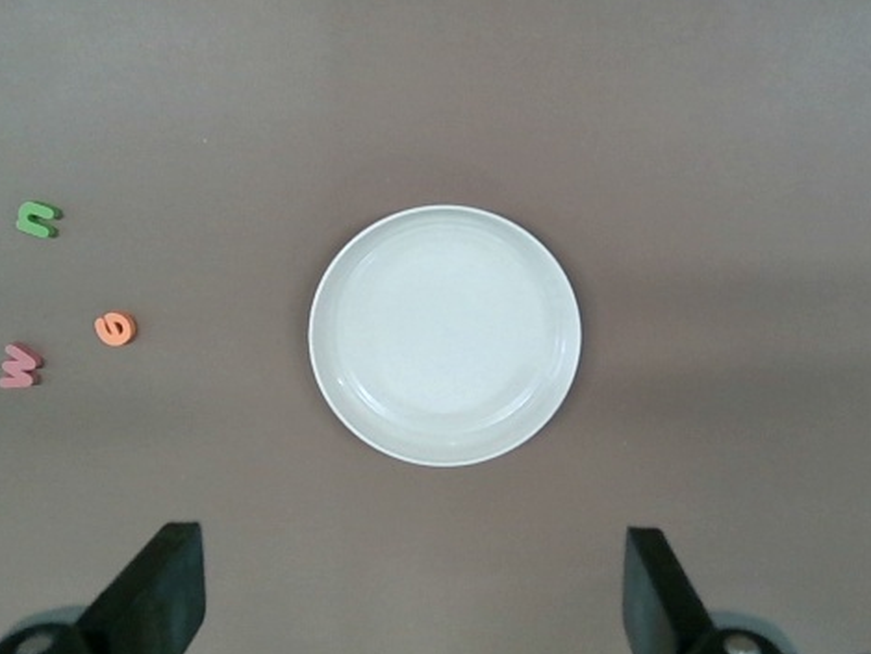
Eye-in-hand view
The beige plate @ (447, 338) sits 0.381 meters from the gripper's fingertips.
